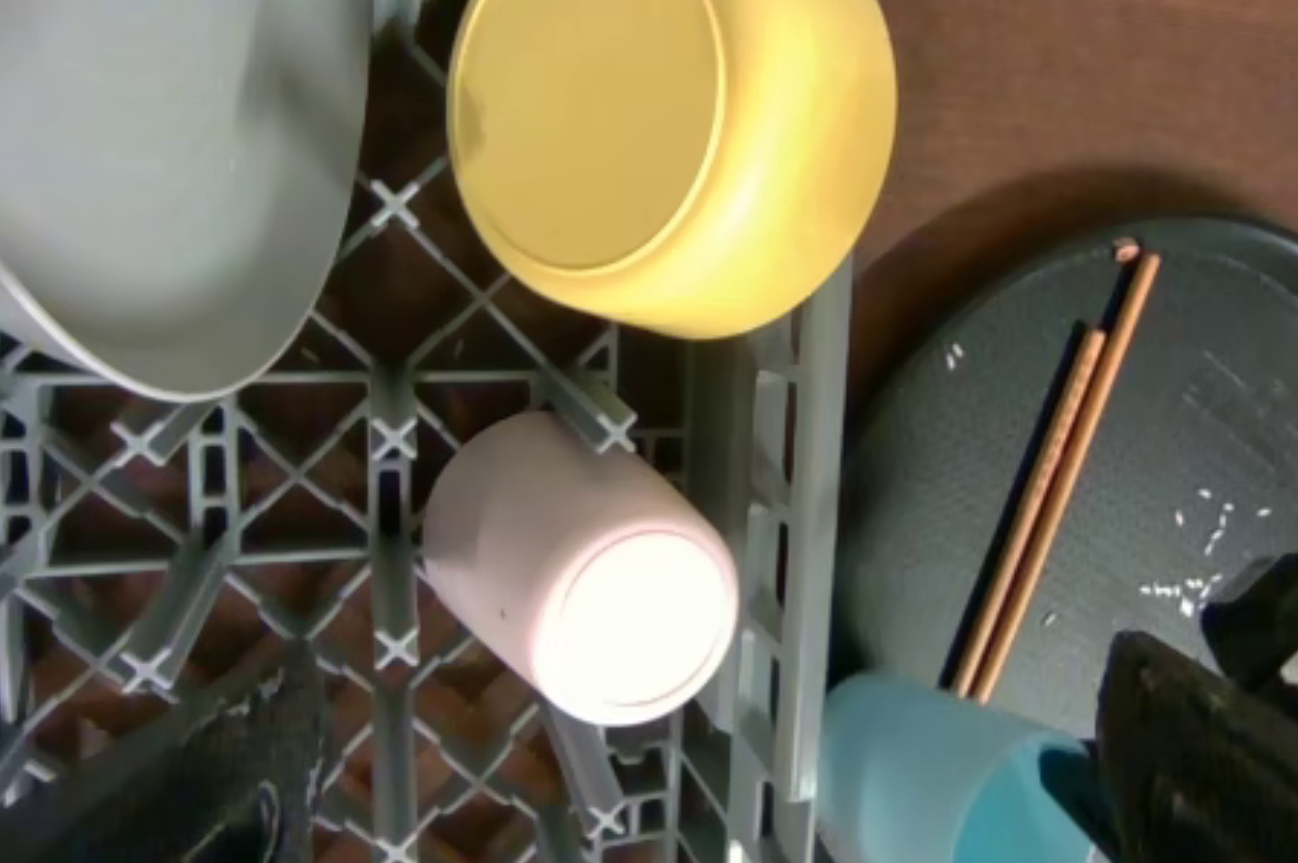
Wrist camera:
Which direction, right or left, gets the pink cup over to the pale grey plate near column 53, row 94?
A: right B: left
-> B
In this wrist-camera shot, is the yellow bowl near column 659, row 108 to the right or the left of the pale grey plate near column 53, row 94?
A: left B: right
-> B
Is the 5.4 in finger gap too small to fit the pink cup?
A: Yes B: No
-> B
